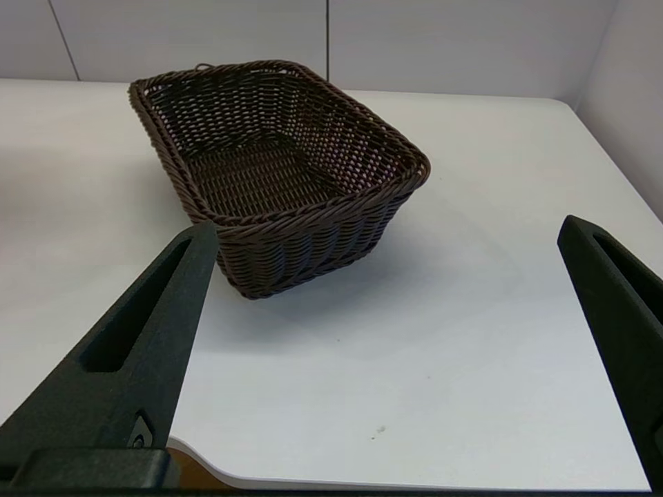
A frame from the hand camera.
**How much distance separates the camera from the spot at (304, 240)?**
338 mm

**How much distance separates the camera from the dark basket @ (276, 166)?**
533 mm

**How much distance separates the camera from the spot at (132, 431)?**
75 mm

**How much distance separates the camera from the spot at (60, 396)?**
72 mm

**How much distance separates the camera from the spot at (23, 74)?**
757 mm

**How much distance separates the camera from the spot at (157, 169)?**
538 mm

